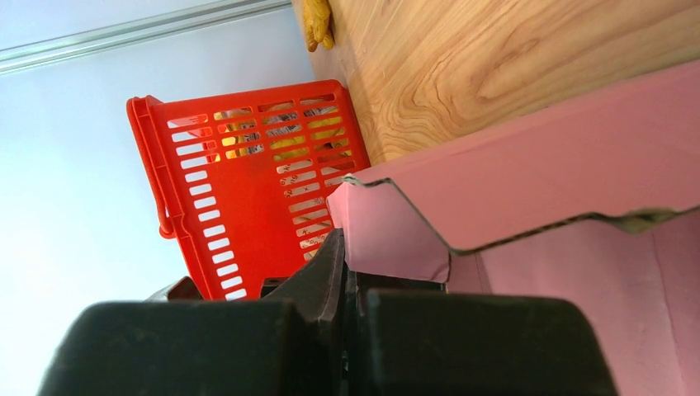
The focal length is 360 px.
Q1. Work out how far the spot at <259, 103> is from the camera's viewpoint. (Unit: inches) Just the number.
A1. 16.3

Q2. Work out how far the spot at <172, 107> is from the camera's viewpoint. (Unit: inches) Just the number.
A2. 15.3

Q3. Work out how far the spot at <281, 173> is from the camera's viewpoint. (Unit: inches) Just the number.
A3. 16.5

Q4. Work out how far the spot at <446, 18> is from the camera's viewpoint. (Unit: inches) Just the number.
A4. 6.9

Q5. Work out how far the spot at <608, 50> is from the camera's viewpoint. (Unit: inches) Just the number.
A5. 3.9

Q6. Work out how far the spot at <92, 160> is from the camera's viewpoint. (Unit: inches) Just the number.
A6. 27.6

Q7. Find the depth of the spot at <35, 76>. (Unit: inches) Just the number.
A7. 26.7

